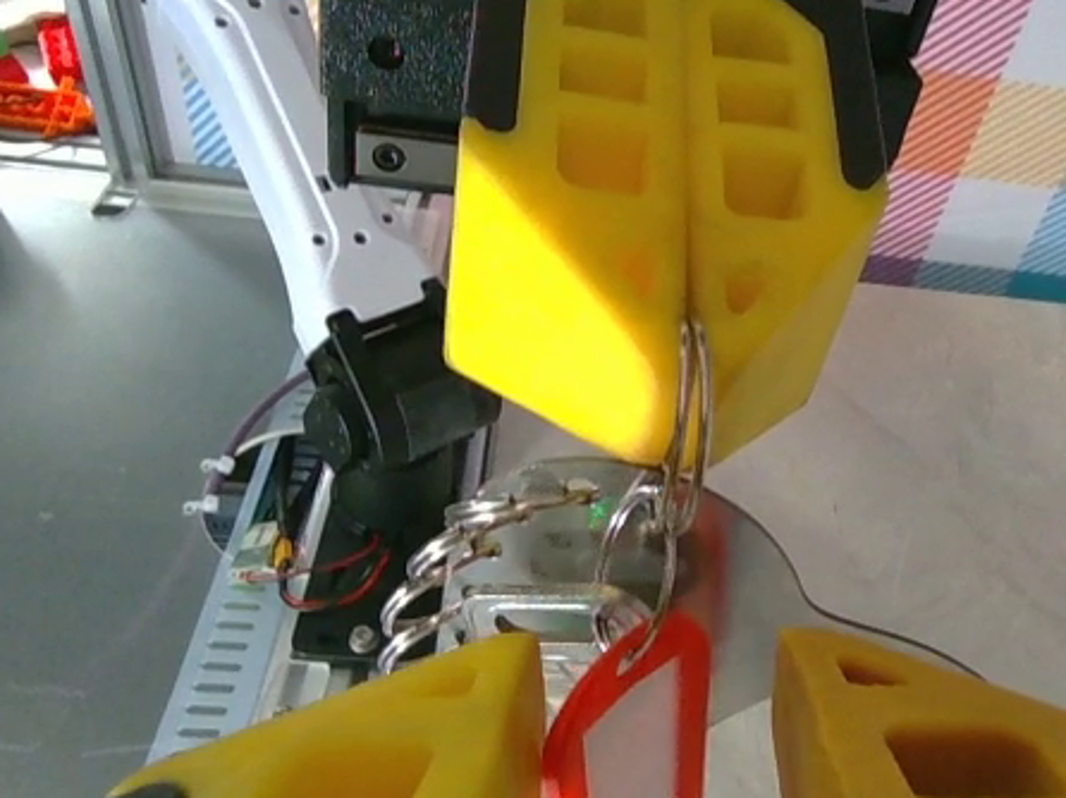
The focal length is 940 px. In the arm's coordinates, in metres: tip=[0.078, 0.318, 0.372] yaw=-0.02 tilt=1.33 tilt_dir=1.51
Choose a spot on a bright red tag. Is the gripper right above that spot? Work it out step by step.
Bright red tag: at (632, 770)
Going straight down, the gripper lands at: (634, 752)
Error right in the image ≈ 0.001 m
Error up in the image ≈ 0.001 m
Image right, in the arm's axes = (cos(yaw), sin(yaw)) = (cos(-0.02), sin(-0.02)) = (1.000, -0.020)
Image up, in the arm's axes = (-sin(yaw), cos(yaw)) = (0.020, 1.000)
Move = error right × image right + error up × image up = 0.001 × (1.000, -0.020) + 0.001 × (0.020, 1.000) = (0.001, 0.001) m
New position = tip + move = (0.078, 0.318) + (0.001, 0.001) = (0.079, 0.319) m
Distance to move = √(0.001² + 0.001²) = 0.001 m
Lined up (within 0.02 m)? 0.001 < 0.02, so yes
